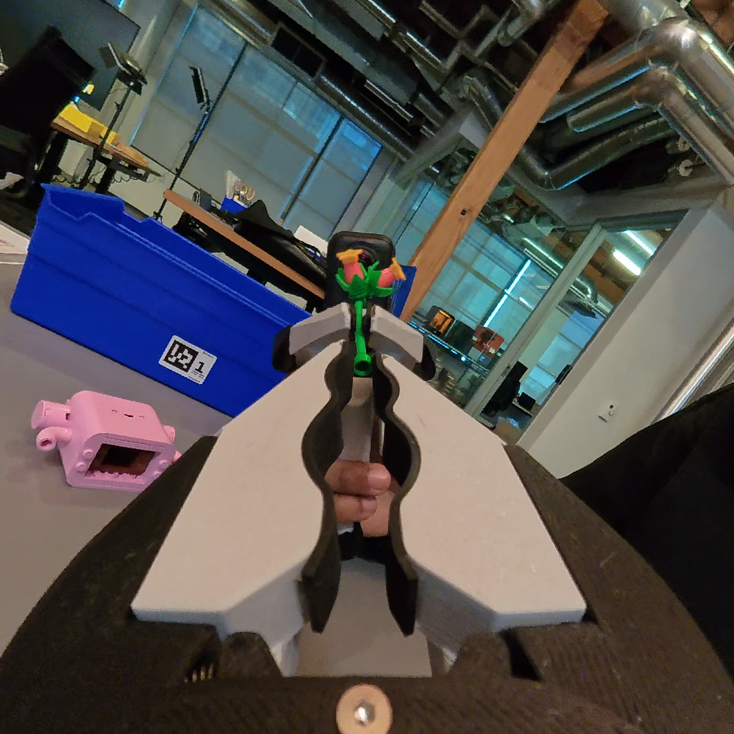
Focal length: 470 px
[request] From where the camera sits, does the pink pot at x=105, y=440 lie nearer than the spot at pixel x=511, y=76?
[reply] yes
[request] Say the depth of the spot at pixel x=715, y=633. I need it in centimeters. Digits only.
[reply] 26.4
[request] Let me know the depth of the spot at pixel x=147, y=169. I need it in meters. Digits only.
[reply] 4.331
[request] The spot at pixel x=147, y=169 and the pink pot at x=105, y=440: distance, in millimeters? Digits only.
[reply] 4817
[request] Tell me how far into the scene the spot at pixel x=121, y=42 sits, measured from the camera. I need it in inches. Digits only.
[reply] 199.1
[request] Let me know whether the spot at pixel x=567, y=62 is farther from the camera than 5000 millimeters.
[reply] no
